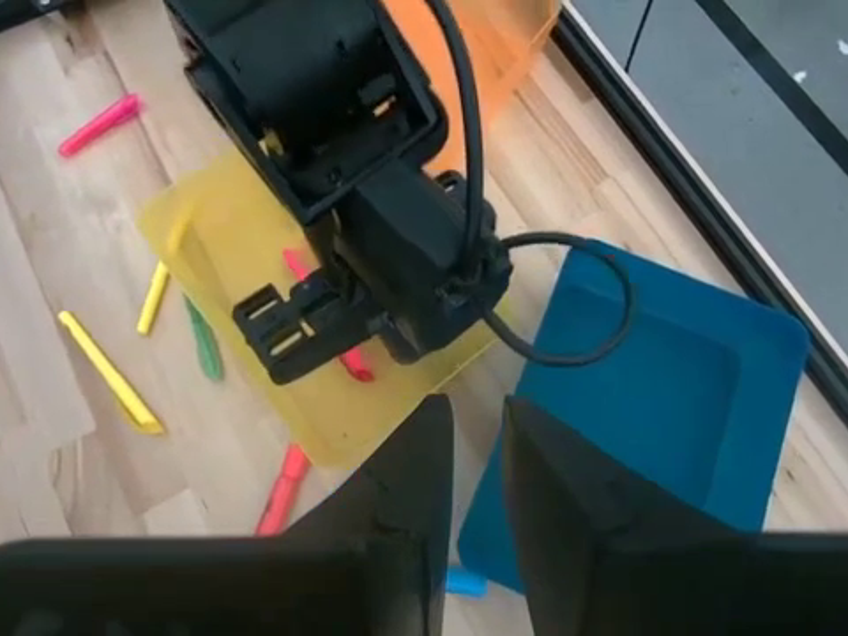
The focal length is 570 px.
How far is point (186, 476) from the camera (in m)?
0.45
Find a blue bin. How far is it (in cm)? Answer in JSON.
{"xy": [681, 403], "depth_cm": 47.0}
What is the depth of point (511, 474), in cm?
9.5
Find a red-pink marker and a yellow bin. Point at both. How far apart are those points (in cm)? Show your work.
Red-pink marker: at (122, 112), depth ≈ 53.5 cm
Yellow bin: at (216, 223), depth ≈ 50.7 cm
Offset across the image ≈ 14.8 cm
Depth offset = 53.5 - 50.7 = 2.8 cm
Distance = √(offset across the image² + depth offset²) = √(14.8² + 2.8²) = 15.1 cm
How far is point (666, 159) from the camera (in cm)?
51.4
